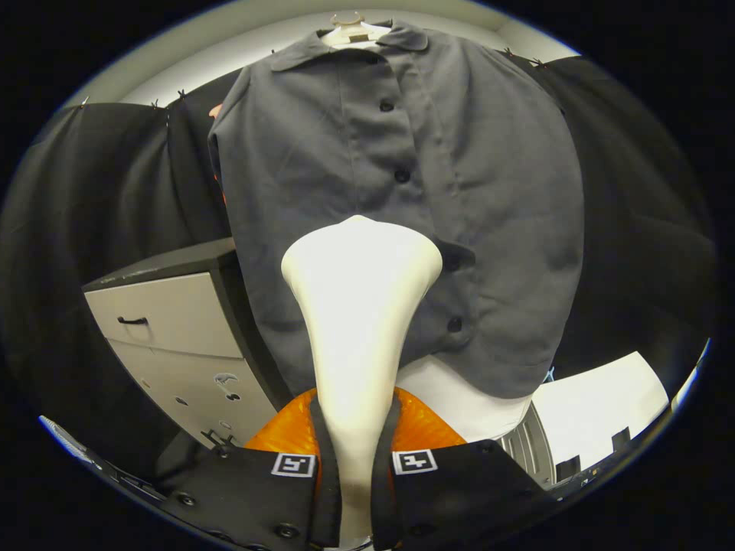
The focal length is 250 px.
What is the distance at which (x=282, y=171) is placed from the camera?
9.63 inches

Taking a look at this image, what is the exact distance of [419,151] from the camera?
0.229m

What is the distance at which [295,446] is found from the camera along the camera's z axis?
0.073m

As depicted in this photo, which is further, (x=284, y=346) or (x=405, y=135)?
(x=284, y=346)

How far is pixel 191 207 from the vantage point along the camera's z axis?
99.0 cm

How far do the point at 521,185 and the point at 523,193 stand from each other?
0.011 metres

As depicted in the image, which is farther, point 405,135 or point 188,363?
point 188,363

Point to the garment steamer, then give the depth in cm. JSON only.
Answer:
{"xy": [359, 321], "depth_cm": 12.1}

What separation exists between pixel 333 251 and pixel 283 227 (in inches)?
5.61

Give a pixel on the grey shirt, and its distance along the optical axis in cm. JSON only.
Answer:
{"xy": [393, 199], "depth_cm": 24.5}

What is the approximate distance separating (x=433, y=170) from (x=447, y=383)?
0.287 meters

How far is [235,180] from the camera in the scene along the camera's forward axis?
0.235m

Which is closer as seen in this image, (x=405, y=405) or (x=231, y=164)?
(x=405, y=405)

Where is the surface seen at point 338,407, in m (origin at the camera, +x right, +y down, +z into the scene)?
(-0.013, 0.070, 0.100)

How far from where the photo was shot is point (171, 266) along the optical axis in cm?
28.9

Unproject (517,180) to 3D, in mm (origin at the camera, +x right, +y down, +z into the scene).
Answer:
(165, -120, 222)

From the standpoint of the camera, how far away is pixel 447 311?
0.256 meters

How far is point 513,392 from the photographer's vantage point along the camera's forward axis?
267 mm

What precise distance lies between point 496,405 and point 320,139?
46.4 centimetres
